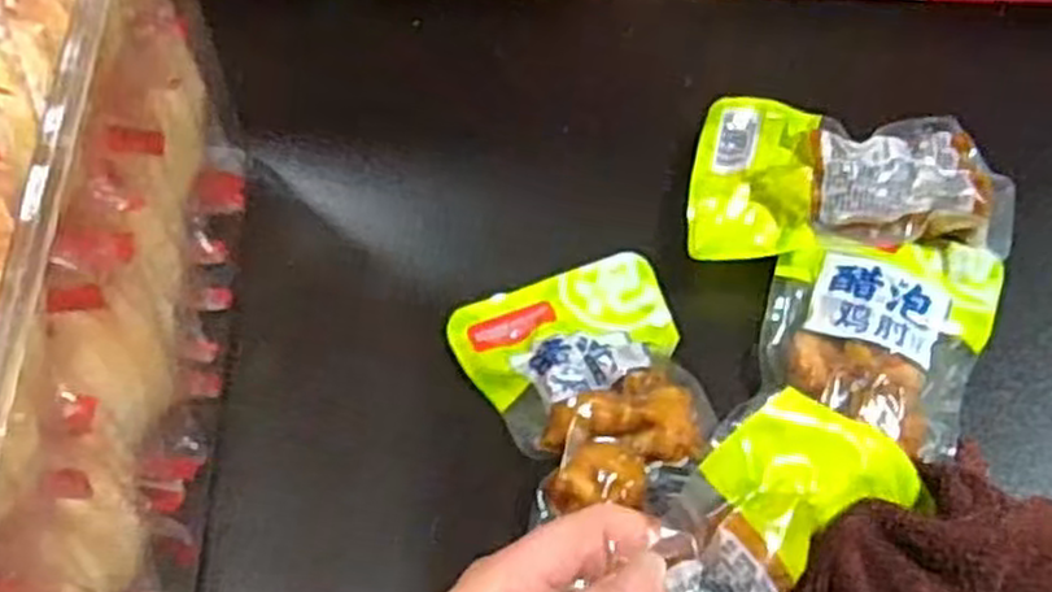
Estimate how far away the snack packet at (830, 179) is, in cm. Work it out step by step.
Edges: (686, 191), (1013, 191)
Actual span ≈ 12.7 cm
Apparent span = 1013 - 686 = 327 px
Focal length ≈ 950 px
Depth = focal length * actual span / apparent span = 950 * 12.7 / 327 = 36.9 cm
